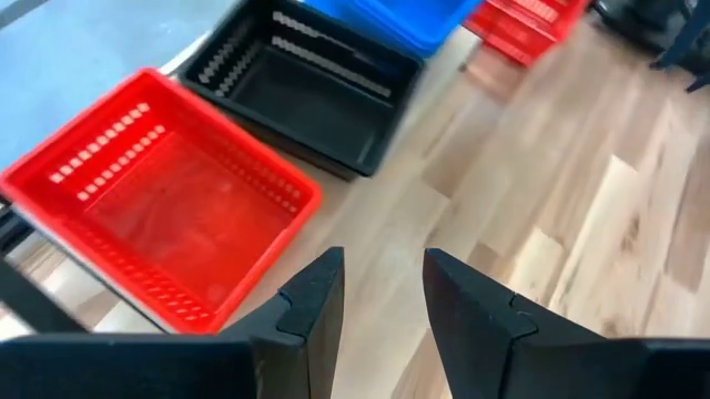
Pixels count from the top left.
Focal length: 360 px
**Question:** Measured only along the gripper's pointing direction, how far away from the fingertips is the red basket near [168, 211]?
**Answer:** 15.7 cm

**Question:** so is the red basket near [168, 211] left of the tool tip or what
(yes/no)
**Answer:** yes

